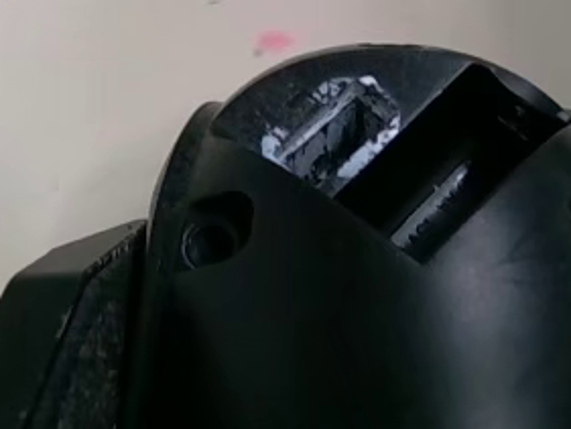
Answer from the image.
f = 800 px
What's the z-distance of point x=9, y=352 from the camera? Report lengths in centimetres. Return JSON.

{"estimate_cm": 6.5}

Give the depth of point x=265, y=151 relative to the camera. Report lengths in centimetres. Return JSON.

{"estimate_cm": 8.9}

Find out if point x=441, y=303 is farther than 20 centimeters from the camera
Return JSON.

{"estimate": false}

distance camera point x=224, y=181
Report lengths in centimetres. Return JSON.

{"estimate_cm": 8.5}

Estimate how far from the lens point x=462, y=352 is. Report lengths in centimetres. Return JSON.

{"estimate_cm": 7.5}

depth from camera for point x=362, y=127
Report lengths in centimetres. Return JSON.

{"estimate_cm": 9.2}

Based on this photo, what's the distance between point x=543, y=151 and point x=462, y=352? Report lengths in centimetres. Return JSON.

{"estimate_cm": 2.5}

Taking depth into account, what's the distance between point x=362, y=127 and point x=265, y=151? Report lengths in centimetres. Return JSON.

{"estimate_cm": 1.2}

